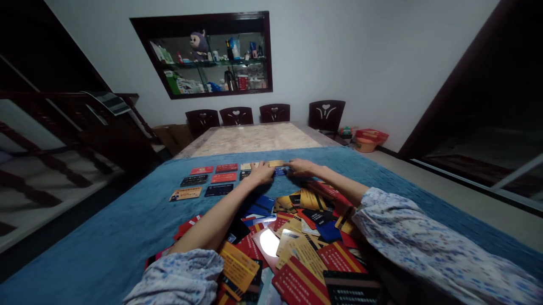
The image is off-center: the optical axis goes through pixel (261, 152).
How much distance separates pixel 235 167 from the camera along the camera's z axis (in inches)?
21.28

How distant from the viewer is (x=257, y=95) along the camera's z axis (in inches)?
69.98

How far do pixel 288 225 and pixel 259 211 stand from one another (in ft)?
0.262

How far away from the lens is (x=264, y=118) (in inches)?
70.37

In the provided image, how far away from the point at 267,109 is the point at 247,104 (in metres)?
0.278

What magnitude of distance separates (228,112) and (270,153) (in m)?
1.381

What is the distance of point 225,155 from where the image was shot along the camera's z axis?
68.8 centimetres

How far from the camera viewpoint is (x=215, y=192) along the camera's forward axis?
0.421 m

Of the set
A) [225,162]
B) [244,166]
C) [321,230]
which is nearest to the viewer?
[321,230]

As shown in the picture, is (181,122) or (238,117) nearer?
(238,117)

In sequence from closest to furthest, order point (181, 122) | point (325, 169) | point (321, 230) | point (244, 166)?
1. point (321, 230)
2. point (325, 169)
3. point (244, 166)
4. point (181, 122)

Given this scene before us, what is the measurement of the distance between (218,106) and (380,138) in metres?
2.341

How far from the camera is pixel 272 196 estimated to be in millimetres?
385

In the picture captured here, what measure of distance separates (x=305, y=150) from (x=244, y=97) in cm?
154.8

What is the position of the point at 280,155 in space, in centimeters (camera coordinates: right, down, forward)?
(8.9, 1.8, 63.1)

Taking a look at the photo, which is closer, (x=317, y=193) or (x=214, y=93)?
(x=317, y=193)

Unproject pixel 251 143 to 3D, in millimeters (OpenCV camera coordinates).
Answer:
(-62, -80, 835)

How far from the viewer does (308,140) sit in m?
0.809

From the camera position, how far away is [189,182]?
479mm

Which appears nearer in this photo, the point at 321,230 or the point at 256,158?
the point at 321,230

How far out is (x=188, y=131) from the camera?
203.7 centimetres

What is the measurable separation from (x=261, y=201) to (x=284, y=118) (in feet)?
5.451

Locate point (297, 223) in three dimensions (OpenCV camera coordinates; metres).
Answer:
(0.078, 0.204, 0.289)
